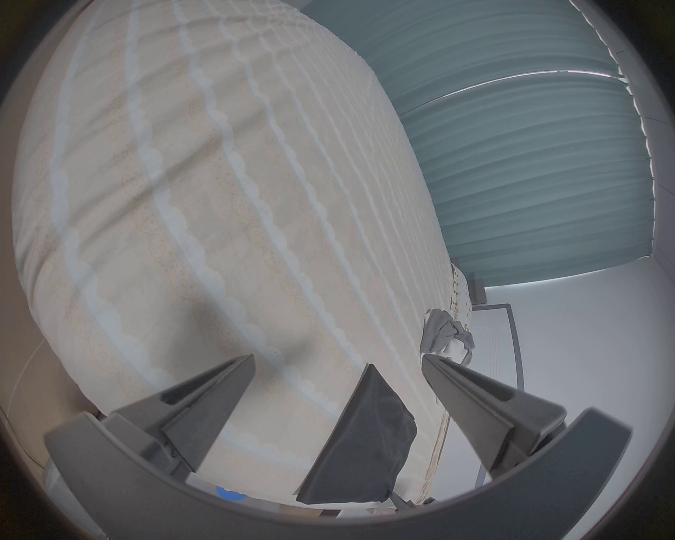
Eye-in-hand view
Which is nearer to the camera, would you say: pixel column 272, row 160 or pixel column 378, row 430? pixel column 272, row 160
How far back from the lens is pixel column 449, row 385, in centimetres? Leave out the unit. 6.2
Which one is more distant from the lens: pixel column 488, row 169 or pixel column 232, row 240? pixel column 488, row 169
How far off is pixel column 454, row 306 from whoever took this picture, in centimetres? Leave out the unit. 98.5
